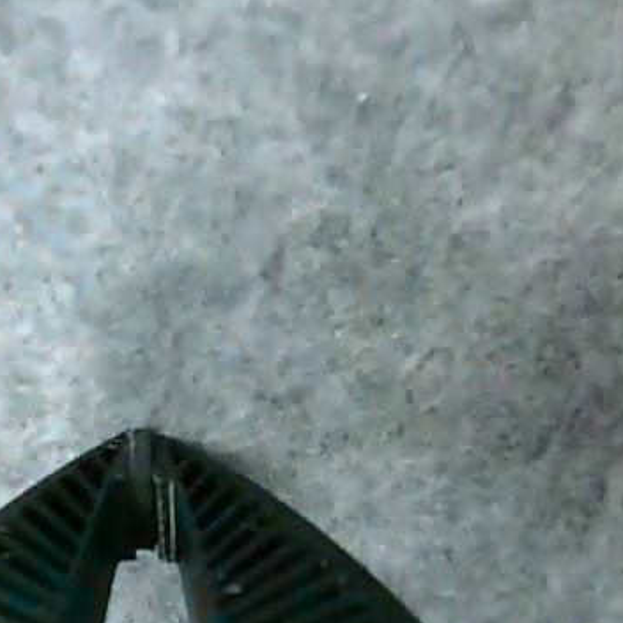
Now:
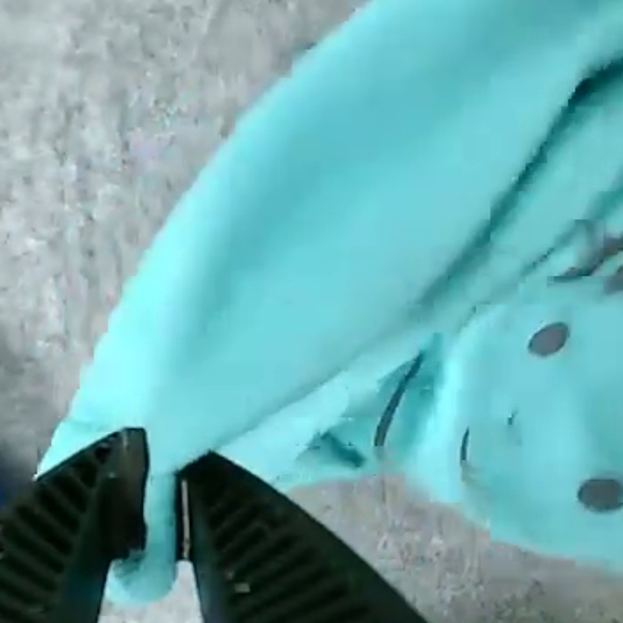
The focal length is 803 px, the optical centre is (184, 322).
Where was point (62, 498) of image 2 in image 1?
on the gripper
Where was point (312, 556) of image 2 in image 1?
on the gripper
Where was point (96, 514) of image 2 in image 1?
on the gripper
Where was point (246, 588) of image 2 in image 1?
on the gripper
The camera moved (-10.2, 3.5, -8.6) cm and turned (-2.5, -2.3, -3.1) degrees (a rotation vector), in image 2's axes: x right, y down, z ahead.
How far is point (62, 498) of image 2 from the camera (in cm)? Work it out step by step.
In image 1: it moves with the camera, so can't triangulate
Depth by eye ~ 10.9 cm
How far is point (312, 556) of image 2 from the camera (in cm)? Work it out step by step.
In image 1: it moves with the camera, so can't triangulate
Depth by eye ~ 10.0 cm
